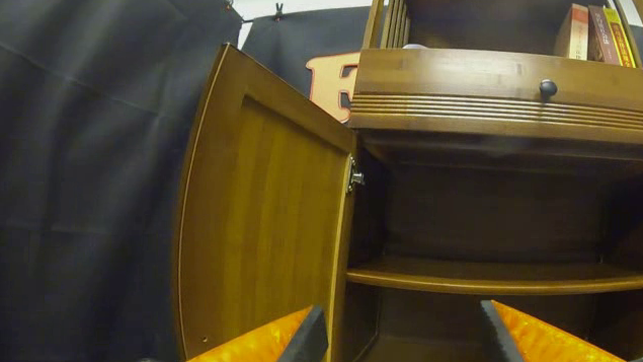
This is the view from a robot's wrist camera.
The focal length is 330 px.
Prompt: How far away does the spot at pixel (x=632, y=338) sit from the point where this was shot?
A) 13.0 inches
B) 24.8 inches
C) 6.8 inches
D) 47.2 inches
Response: A) 13.0 inches

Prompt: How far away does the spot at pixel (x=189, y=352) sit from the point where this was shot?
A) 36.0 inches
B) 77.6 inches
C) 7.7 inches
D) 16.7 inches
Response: C) 7.7 inches

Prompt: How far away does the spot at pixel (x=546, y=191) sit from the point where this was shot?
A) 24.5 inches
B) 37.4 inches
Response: A) 24.5 inches

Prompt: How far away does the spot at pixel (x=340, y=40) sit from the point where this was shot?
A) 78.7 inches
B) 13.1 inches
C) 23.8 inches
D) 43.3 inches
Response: D) 43.3 inches

